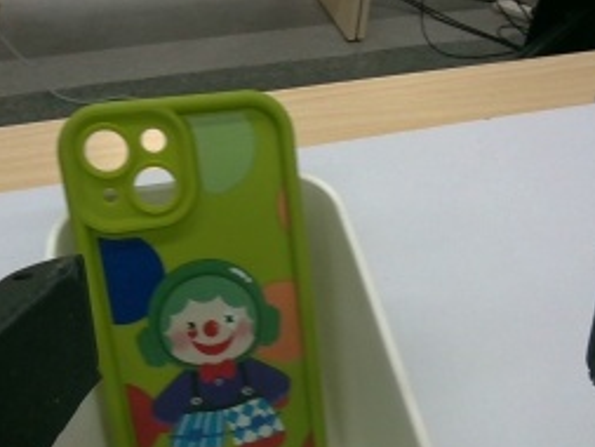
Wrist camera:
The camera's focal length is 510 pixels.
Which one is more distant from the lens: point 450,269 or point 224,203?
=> Looks like point 450,269.
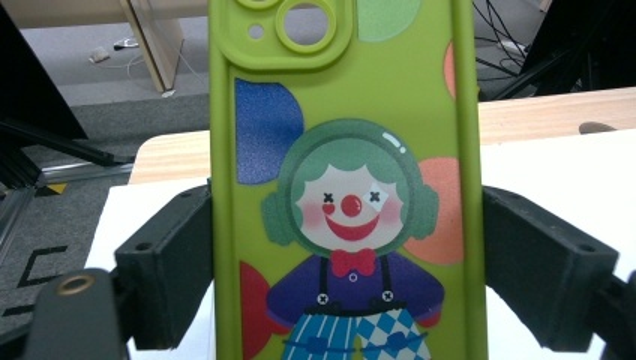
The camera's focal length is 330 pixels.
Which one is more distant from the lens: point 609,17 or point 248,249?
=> Looks like point 609,17.
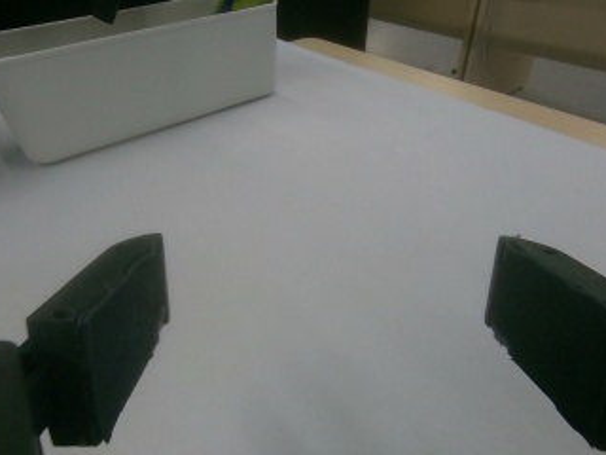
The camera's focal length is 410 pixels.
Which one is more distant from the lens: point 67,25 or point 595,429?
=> Looks like point 67,25.
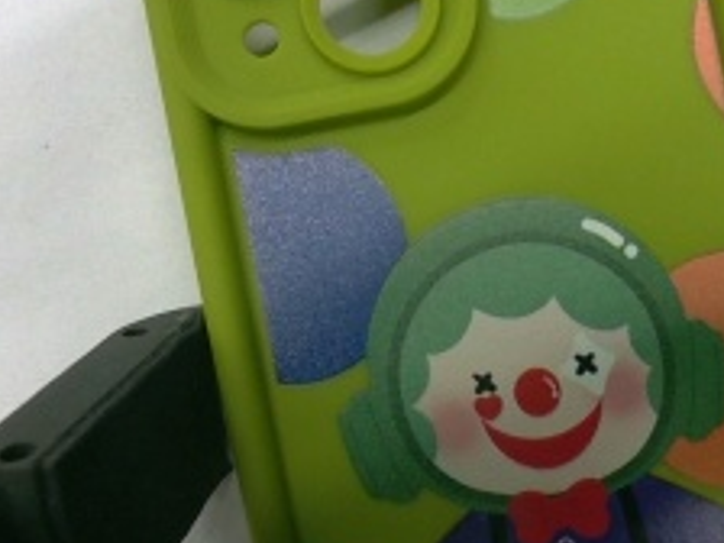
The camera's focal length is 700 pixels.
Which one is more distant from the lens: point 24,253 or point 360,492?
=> Looks like point 24,253.
